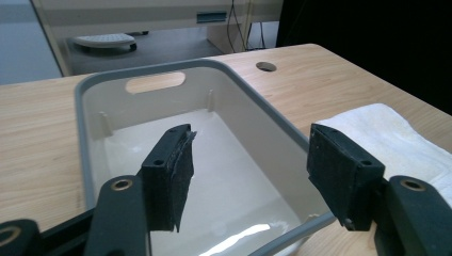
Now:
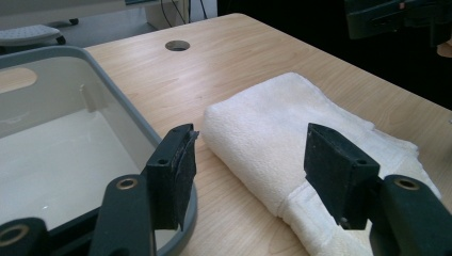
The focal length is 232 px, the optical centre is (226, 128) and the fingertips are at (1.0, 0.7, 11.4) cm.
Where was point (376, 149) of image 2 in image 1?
out of view
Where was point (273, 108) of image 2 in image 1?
[371, 131]
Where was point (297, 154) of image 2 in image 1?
[399, 170]
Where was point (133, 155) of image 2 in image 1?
[251, 152]
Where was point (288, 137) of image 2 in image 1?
[390, 155]
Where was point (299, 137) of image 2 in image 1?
[399, 156]
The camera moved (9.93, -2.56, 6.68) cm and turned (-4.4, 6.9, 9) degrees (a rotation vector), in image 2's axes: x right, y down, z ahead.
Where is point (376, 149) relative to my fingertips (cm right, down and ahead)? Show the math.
In image 1: out of view, so can't triangulate
Estimated depth ≈ 24.1 cm
Right of the camera ≈ 15.8 cm
Down from the camera ≈ 2.3 cm
From the fingertips = (right, down, depth) - fingertips = (15.8, 2.3, 24.1) - (1.0, 0.7, 11.4) = (14.8, 1.6, 12.7) cm
Would the fingertips close on that exact spot? no
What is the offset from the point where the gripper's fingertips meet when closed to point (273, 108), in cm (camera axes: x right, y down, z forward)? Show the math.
In image 1: (371, 131)
Lens distortion: small
With the camera's turn undone = (371, 131) rotated by (4.4, -6.9, -9) degrees = (333, 94)
Shift in x = 333 - 273 = 60 px
Pixels from centre = 333 - 226 = 107 px
Depth = (focal length · move right - pixels from centre · move ahead) / shift = (232 · 9.93 - 107 · 6.68) / 60 = (2303.76 - 714.76) / 60 = 1589 / 60 = 26.5 cm
Right of the camera = (x - centre x) · depth / focal length = (273 - 226) · 26.5 / 232 = 5.4 cm
Down from the camera = (y - centre y) · depth / focal length = (108 - 128) · 26.5 / 232 = -2.3 cm
From the fingertips = (right, down, depth) - fingertips = (5.4, -2.3, 26.5) - (1.0, 0.7, 11.4) = (4.4, -3.0, 15.1) cm
Would the fingertips close on that exact spot? no
